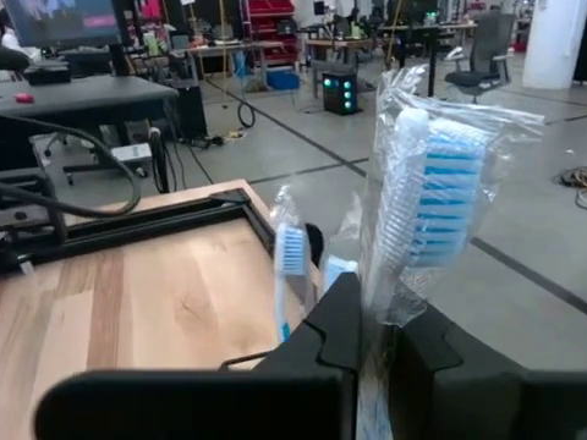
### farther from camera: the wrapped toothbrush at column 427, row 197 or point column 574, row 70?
Point column 574, row 70.

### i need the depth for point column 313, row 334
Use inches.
Approx. 2.8 in.

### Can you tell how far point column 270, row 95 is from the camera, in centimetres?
Approx. 600.0 cm.

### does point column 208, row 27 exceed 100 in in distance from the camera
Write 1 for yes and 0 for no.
1

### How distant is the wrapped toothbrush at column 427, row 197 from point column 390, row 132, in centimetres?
Approx. 1.3 cm.

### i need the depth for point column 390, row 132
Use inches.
Approx. 2.7 in.

